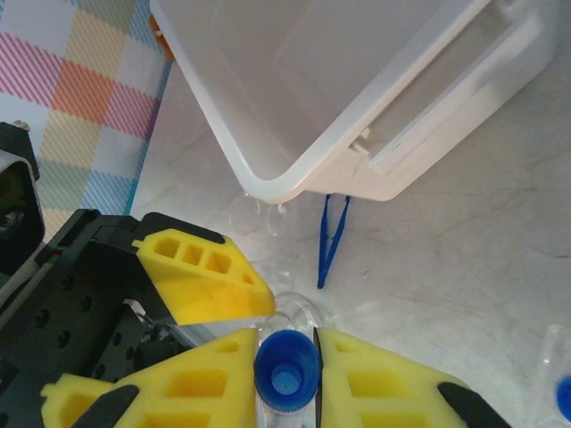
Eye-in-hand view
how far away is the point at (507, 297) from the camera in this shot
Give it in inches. 10.7 inches
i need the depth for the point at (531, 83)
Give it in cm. 28.1 centimeters
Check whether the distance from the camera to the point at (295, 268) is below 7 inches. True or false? false
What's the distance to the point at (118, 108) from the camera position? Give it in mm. 673 millimeters
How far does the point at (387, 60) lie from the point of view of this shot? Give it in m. 0.366 meters
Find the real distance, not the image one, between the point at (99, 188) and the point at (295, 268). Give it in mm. 481 millimeters
